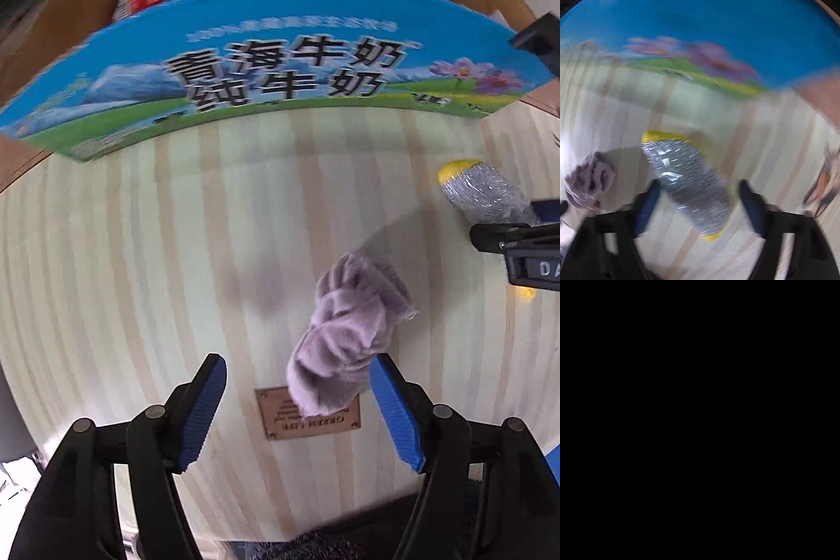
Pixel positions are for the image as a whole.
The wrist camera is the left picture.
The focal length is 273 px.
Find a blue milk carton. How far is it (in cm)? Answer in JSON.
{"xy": [277, 69], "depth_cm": 9.5}
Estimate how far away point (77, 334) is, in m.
0.168
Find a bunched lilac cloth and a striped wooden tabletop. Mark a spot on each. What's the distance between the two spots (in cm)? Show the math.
Bunched lilac cloth: pixel (351, 334), depth ≈ 14.8 cm
Striped wooden tabletop: pixel (127, 259), depth ≈ 16.3 cm
Difference across the image ≈ 15.5 cm
Depth difference = 16.3 - 14.8 = 1.5 cm
Total distance = √(difference across the image² + depth difference²) = √(15.5² + 1.5²) = 15.6 cm
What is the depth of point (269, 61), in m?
0.089
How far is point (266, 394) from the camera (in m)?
0.176
